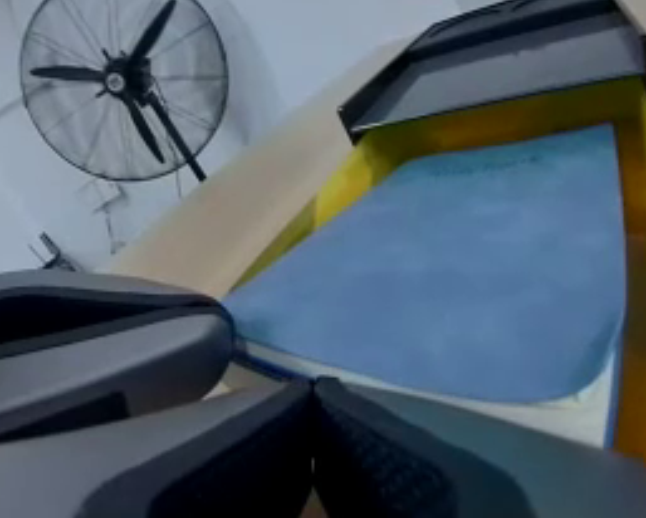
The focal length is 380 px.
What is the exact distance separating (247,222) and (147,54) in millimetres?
1080

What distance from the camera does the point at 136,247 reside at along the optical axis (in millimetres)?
492

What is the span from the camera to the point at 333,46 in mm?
991

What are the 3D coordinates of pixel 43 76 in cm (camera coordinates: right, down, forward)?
(-95.6, -58.5, 101.7)

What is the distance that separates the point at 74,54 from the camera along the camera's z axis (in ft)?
3.364

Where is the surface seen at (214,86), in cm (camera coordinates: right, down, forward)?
(-37.4, -58.1, 118.2)

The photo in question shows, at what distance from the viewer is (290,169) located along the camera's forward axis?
447 millimetres

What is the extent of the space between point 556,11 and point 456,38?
0.092 metres

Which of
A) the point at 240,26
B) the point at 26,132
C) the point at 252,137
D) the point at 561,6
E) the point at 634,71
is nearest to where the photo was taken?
the point at 634,71

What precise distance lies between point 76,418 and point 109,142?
1.411 m

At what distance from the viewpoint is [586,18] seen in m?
0.226

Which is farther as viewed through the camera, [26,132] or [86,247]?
[86,247]

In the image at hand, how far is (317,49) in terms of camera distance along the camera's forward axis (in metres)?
1.025

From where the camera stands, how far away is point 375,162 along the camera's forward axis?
280 millimetres

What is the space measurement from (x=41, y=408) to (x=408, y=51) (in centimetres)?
37.4

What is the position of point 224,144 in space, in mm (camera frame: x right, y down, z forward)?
(-444, -506, 1619)

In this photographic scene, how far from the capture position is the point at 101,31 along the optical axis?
1.007m

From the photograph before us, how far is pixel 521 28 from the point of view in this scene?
10.36 inches

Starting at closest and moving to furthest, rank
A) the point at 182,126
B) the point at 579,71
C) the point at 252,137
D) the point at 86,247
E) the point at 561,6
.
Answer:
the point at 579,71
the point at 561,6
the point at 182,126
the point at 252,137
the point at 86,247

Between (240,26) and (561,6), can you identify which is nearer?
(561,6)

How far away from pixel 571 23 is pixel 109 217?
113.76 inches

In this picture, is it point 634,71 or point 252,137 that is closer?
point 634,71

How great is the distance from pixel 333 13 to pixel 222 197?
75.0cm
